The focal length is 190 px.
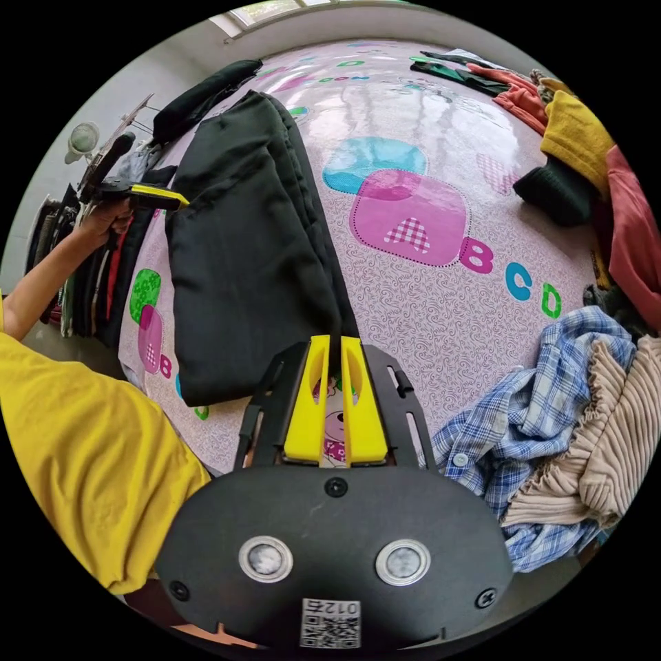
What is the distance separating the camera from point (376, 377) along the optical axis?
86mm

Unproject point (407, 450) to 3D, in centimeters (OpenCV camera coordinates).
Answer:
(2.6, 4.0, 5.7)

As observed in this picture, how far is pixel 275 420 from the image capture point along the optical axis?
0.067m

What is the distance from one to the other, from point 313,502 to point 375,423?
37 mm

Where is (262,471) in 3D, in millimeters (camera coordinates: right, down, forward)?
(-20, 39, 45)

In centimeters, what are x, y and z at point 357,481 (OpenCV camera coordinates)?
(0.7, 4.0, 4.4)

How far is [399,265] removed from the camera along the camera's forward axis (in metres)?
0.167

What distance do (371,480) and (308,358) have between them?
6.5 cm

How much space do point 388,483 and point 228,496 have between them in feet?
0.147

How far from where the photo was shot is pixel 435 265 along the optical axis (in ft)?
0.523

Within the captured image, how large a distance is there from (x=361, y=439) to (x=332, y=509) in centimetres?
2.8

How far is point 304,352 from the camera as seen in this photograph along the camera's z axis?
10.1cm

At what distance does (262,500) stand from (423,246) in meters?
0.210

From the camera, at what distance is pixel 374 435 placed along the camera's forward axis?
0.063 metres

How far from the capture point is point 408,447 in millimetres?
58

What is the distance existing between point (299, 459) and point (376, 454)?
0.086 ft

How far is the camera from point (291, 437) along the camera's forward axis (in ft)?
0.203

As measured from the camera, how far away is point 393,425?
66 millimetres
